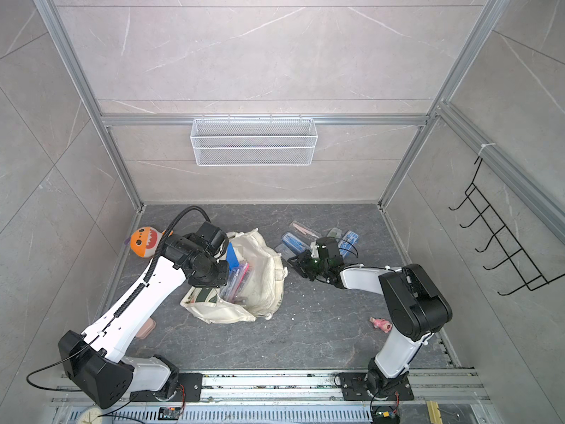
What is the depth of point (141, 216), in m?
1.214
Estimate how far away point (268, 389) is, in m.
0.759
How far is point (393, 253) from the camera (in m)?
1.065
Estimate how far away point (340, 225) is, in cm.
115.5
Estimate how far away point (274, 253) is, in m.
0.813
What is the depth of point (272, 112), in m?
0.931
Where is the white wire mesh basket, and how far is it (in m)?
(251, 145), 1.024 m
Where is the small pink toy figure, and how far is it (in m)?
(382, 324), 0.842 m
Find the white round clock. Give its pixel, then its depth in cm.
(89, 413), 67.8 cm
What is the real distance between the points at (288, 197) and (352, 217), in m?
0.308
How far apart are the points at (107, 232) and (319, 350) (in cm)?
88.0
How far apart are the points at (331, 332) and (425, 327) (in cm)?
41.2
